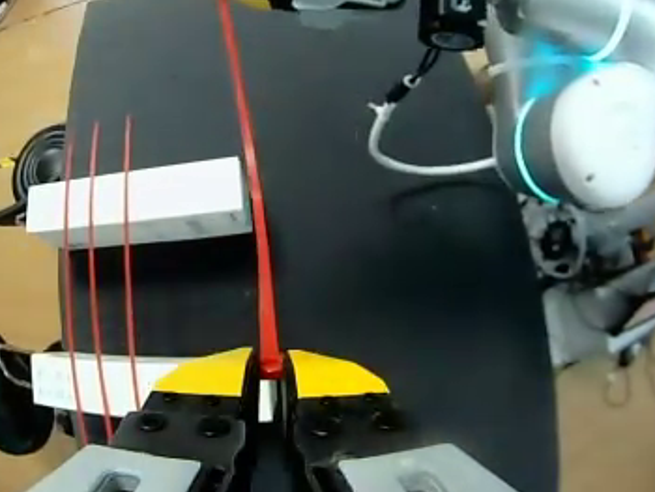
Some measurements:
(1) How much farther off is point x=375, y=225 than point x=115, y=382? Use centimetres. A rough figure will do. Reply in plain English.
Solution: Just about 18 centimetres.
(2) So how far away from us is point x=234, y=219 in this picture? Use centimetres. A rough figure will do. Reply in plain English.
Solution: Maybe 45 centimetres.
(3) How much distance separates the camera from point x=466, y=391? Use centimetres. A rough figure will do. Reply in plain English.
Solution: I'd estimate 50 centimetres.
